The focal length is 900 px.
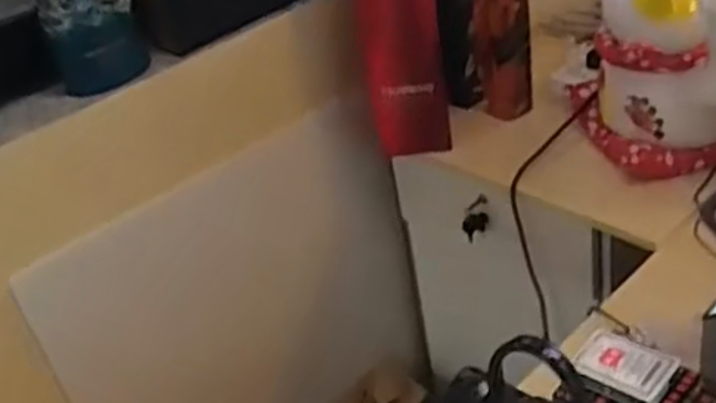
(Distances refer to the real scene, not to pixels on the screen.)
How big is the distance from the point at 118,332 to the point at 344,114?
446 mm

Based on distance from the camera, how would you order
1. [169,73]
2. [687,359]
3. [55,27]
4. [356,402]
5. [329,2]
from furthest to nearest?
1. [356,402]
2. [329,2]
3. [169,73]
4. [55,27]
5. [687,359]

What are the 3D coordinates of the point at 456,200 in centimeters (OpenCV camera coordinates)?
(15.8, -0.2, 143.2)

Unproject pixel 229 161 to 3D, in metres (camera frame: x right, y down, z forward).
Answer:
(-0.173, -0.053, 1.264)

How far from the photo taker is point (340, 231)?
1.402m

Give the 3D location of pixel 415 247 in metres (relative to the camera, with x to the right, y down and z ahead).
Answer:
(0.094, 0.074, 1.461)

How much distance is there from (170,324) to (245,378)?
0.163 meters

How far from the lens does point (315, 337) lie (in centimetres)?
140.1

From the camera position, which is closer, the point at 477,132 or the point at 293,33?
the point at 293,33

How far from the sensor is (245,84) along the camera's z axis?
1253 millimetres

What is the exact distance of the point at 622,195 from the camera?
116.3 centimetres

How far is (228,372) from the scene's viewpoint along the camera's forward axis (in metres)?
1.308

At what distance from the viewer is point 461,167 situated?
1.414 meters

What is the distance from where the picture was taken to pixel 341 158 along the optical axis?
1.378 meters

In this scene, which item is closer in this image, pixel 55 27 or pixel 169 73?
pixel 55 27

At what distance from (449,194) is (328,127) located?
0.226 meters

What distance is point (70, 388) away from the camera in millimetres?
1127

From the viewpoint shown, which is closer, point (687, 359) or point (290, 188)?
point (687, 359)

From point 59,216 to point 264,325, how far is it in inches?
14.25

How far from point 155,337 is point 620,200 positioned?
639mm

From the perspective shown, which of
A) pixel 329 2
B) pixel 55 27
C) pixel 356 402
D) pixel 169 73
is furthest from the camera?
pixel 356 402

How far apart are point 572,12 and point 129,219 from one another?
2.612 feet

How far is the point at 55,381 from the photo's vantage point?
111.6 centimetres
